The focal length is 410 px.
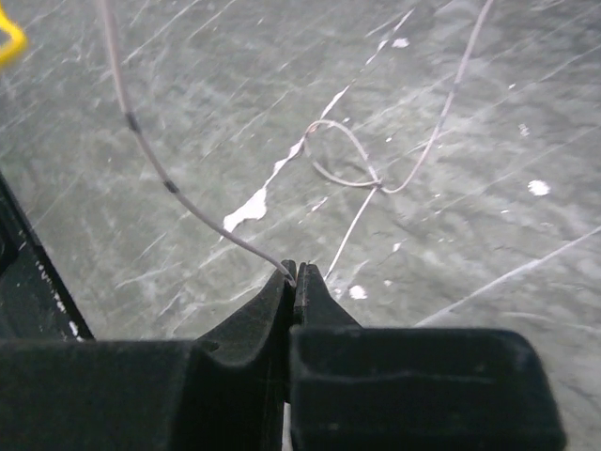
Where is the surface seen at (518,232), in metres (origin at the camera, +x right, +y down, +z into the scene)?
(0.096, 0.003, 0.175)

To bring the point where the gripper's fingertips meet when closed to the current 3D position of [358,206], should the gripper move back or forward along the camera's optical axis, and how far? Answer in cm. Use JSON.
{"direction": "forward", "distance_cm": 6.1}

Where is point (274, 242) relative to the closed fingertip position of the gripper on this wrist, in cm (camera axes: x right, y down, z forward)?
(-1.4, -0.8, 7.6)

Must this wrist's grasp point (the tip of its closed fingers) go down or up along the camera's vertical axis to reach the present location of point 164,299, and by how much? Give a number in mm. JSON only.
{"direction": "down", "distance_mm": 26}

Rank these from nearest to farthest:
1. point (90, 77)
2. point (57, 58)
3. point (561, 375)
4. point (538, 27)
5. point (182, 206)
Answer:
point (561, 375), point (538, 27), point (182, 206), point (90, 77), point (57, 58)

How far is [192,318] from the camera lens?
0.234 meters

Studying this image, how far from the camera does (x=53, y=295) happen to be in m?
0.287

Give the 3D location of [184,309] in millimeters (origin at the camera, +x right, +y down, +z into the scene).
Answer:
(-67, 48, 238)

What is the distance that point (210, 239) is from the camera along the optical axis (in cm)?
24.4

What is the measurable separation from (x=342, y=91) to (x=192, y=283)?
0.142m

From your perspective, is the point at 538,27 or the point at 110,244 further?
the point at 110,244

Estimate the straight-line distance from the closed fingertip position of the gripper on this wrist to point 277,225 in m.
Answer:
0.081

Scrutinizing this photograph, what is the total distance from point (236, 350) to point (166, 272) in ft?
0.638

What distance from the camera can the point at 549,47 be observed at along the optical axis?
0.192 m

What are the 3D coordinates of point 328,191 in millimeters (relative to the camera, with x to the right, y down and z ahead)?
(15, -19, 220)

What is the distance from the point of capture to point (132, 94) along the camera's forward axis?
1.031ft

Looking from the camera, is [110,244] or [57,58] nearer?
[110,244]

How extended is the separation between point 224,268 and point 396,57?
0.153 metres

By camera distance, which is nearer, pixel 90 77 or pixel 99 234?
pixel 99 234

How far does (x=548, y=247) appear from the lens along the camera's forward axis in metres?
0.168

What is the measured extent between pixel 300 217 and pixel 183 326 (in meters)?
0.091

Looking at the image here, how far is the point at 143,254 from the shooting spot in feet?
0.863

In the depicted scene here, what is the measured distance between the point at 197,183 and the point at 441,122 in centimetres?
15.1

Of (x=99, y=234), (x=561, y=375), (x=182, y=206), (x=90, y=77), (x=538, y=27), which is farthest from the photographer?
(x=90, y=77)

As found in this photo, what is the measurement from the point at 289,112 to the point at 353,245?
95 mm

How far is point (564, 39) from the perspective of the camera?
0.190 meters

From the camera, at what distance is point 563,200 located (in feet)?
0.560
